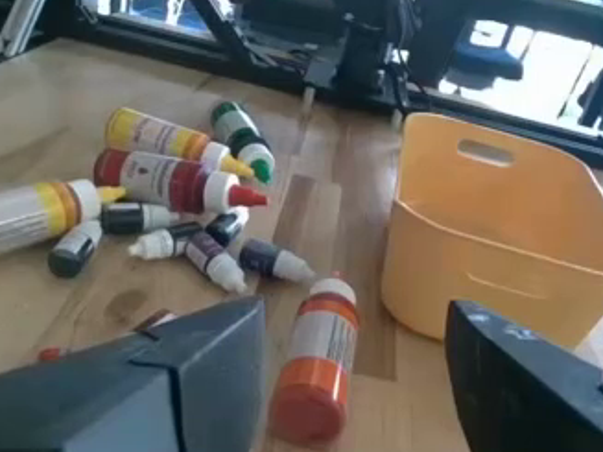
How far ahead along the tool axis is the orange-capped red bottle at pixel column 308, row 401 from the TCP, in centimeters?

11.8 centimeters from the fingertips.

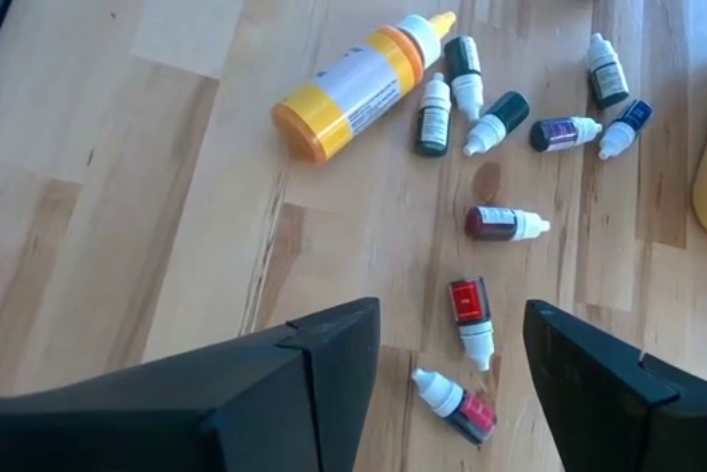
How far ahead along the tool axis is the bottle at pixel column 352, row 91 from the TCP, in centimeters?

12.5 centimeters from the fingertips.

